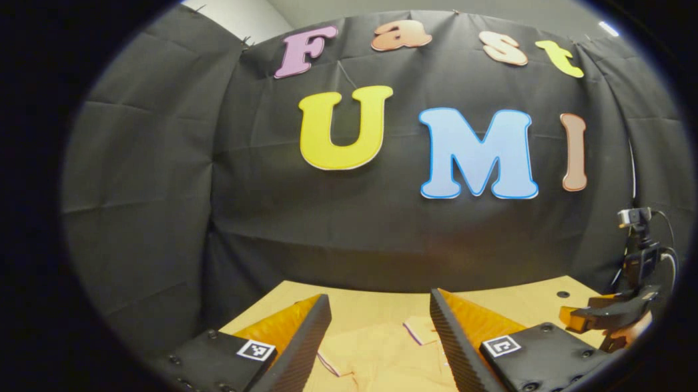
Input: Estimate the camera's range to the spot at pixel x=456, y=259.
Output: ~61 cm
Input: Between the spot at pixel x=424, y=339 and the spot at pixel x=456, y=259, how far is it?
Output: ~33 cm
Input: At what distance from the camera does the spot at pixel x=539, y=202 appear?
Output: ~51 cm
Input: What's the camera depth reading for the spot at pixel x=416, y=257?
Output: ~65 cm
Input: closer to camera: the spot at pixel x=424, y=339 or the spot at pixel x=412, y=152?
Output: The spot at pixel x=424, y=339
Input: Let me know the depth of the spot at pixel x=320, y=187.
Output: ~76 cm
